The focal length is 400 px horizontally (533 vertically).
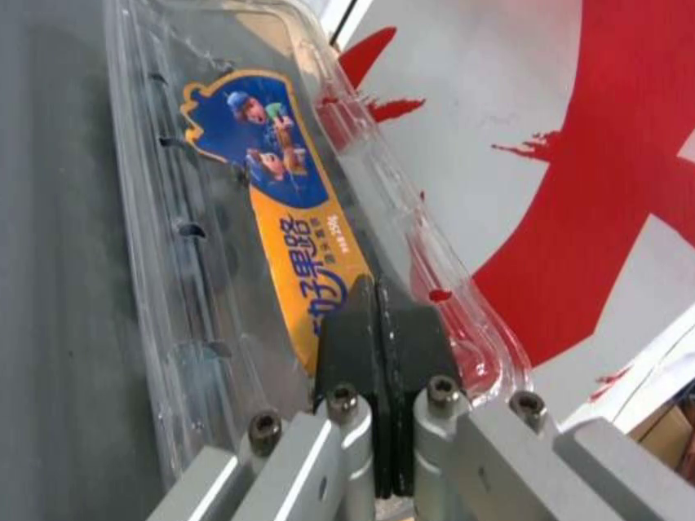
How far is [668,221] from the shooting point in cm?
17.0

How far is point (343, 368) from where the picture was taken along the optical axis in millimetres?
110

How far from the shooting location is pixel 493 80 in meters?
0.23

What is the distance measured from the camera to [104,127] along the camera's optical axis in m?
0.17

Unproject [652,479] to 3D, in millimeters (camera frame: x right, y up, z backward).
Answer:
(57, -30, -73)

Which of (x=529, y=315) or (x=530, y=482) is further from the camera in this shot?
(x=529, y=315)

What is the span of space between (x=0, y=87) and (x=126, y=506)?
124 mm

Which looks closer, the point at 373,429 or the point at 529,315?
the point at 373,429

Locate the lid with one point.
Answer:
[276, 208]

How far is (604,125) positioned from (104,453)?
0.22 meters

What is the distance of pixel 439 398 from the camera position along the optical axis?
94mm

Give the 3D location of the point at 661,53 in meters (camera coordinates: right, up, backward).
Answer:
(0.138, 0.068, -0.175)

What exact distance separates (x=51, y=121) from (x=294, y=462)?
0.460ft

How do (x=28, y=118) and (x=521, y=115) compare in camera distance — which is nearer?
(x=28, y=118)

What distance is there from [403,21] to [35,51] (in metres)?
0.23

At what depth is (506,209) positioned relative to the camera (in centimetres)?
21.7

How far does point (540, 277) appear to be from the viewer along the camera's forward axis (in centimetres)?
20.1

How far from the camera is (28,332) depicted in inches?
3.93
